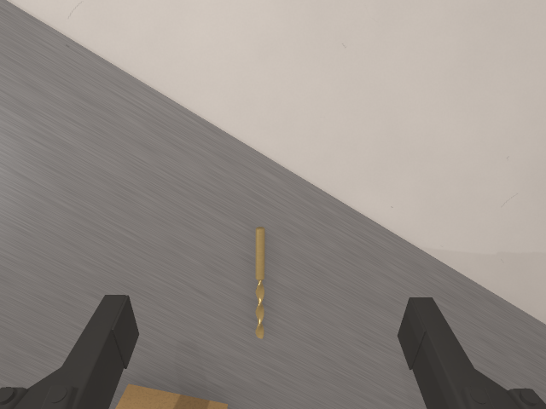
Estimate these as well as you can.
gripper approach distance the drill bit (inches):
1.4
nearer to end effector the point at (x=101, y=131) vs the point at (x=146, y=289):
point at (x=146, y=289)
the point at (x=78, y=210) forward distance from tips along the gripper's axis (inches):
2.0
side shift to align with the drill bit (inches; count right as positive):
-0.2
